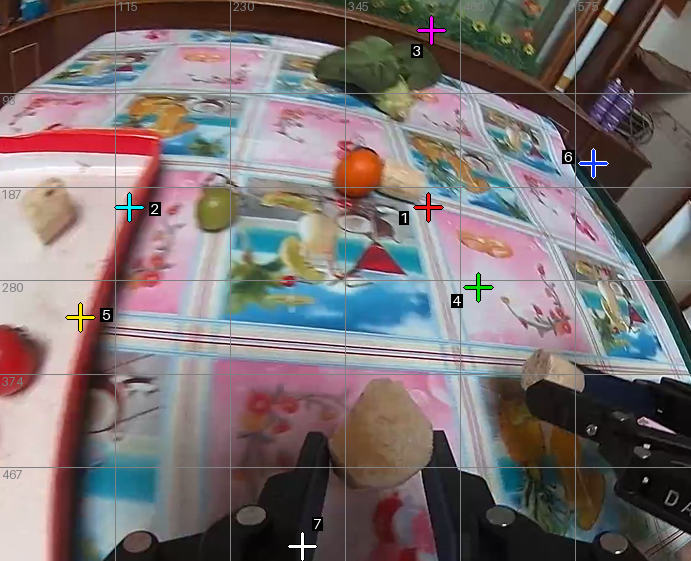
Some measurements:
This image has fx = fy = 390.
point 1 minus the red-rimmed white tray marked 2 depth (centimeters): 12.1
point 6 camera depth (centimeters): 125.3
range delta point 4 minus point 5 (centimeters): 9.5
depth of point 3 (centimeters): 107.6
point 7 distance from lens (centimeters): 6.7
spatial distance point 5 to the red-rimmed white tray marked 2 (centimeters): 6.1
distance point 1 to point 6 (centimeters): 138.5
